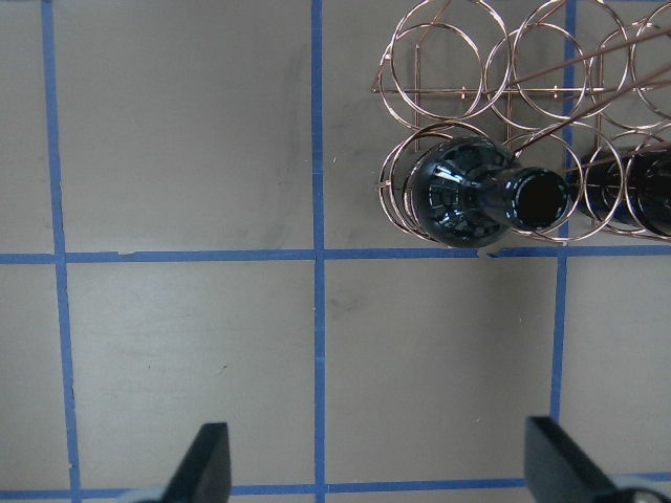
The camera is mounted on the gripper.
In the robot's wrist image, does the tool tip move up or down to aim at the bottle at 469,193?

Up.

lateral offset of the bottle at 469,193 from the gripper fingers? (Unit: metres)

Roughly 0.063 metres to the right for the bottle at 469,193.

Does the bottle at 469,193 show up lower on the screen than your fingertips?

No.

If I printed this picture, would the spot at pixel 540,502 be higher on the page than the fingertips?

No.

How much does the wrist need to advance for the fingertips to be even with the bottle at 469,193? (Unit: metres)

Something like 0.126 metres.

